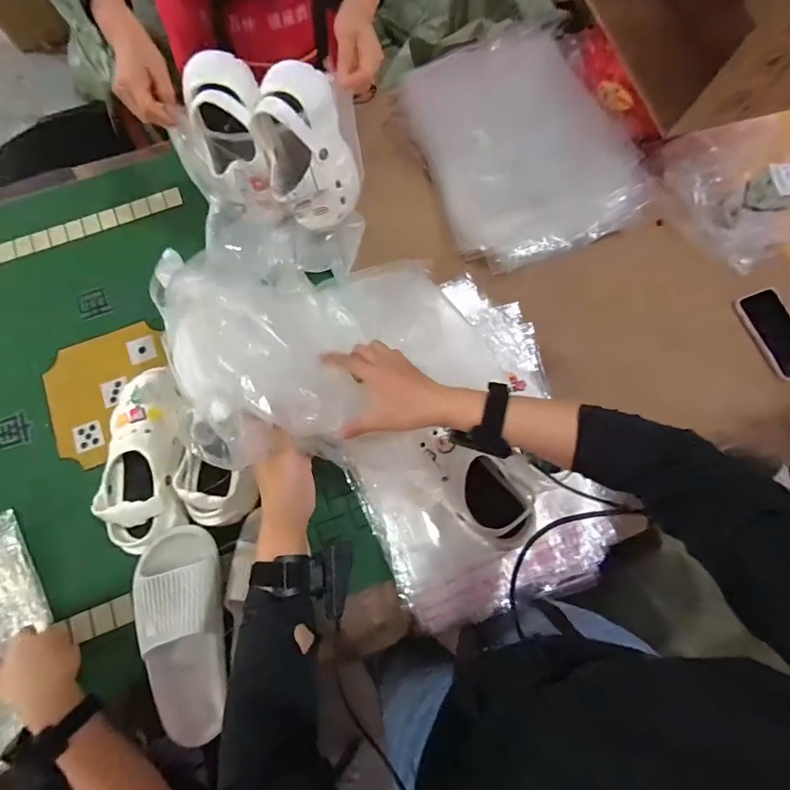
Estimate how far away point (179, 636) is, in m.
0.56
